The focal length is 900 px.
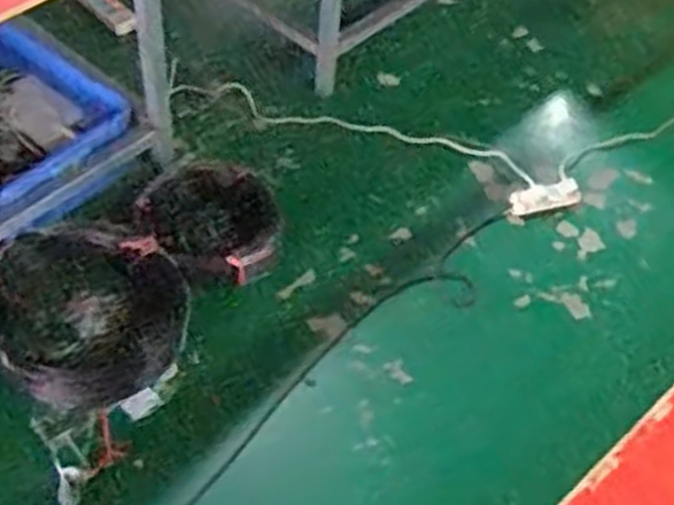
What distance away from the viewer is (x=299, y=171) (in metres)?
2.231

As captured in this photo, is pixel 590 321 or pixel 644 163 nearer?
pixel 590 321

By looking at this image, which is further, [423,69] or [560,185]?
[423,69]

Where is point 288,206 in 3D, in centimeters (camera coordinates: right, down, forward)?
(-11.4, -11.0, 212.5)

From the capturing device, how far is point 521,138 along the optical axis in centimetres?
236.7

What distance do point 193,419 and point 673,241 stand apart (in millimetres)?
1219

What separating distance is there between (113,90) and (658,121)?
4.771 ft

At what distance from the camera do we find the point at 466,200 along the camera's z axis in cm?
217.2

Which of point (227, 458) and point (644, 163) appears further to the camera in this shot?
point (644, 163)

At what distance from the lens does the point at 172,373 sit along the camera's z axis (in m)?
1.799

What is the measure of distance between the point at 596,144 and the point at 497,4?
21.24 inches

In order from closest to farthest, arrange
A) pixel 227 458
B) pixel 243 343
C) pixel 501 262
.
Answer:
pixel 227 458 → pixel 243 343 → pixel 501 262

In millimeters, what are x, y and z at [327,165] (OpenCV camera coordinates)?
(-23, -216, 2245)

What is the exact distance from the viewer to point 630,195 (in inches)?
89.34

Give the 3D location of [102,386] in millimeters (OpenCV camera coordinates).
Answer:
(-465, 266, 1770)

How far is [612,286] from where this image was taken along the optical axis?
2.053 metres

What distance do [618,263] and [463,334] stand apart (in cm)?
44.1

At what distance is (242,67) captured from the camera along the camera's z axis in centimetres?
238.3

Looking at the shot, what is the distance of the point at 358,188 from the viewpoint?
218.4cm

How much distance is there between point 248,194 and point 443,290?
1.618 ft

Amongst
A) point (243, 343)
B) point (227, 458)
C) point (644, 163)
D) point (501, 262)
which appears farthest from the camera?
point (644, 163)

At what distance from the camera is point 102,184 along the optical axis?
2006 mm

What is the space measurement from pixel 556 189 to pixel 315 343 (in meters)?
0.732
